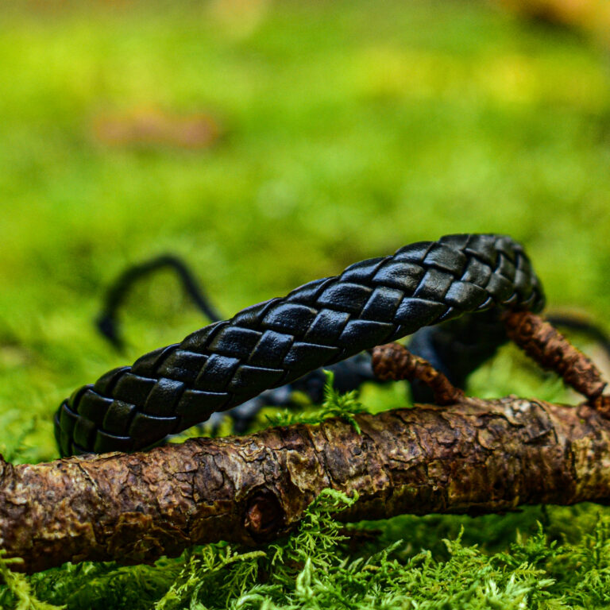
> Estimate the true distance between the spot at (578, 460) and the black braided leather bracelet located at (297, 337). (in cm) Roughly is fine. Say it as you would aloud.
Four centimetres.
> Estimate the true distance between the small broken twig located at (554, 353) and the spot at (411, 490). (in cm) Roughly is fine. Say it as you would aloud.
Three centimetres.
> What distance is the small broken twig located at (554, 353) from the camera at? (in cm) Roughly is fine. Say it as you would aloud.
Fifteen centimetres.
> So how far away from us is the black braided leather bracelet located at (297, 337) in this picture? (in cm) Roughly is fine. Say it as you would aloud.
Fourteen centimetres.
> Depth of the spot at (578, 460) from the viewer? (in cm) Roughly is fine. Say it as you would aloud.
Fifteen centimetres.
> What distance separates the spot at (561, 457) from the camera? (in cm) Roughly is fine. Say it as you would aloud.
Fifteen centimetres.
